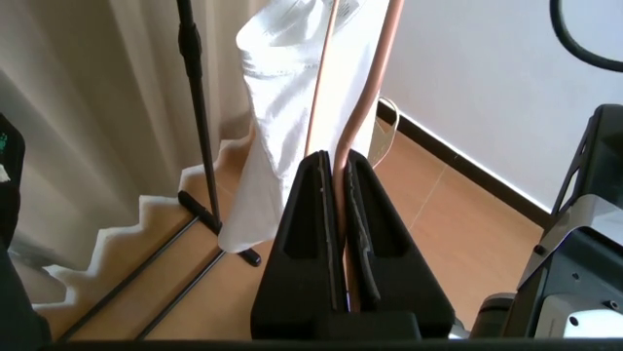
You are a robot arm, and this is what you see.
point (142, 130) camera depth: 849 mm.
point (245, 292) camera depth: 1094 mm.
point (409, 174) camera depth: 1498 mm.
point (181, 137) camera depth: 1076 mm.
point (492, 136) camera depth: 1367 mm.
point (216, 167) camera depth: 1342 mm.
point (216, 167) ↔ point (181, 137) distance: 285 mm.
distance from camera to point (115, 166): 885 mm.
